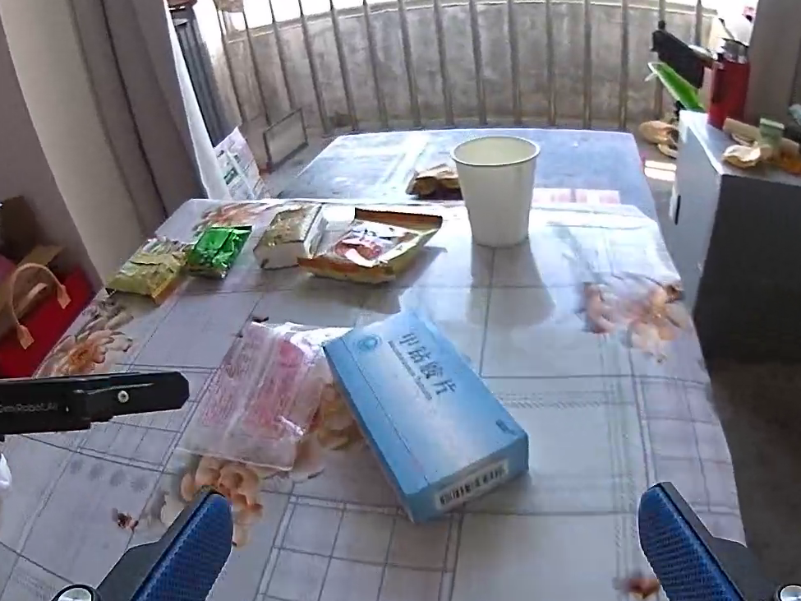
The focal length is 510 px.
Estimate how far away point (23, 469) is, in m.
0.29
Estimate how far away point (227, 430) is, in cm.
30.7
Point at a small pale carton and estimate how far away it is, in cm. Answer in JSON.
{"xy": [444, 439], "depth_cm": 24.8}
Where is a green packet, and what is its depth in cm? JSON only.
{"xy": [216, 250], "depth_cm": 44.9}
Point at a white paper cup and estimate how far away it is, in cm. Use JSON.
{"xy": [494, 168], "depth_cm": 37.1}
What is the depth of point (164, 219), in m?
1.20
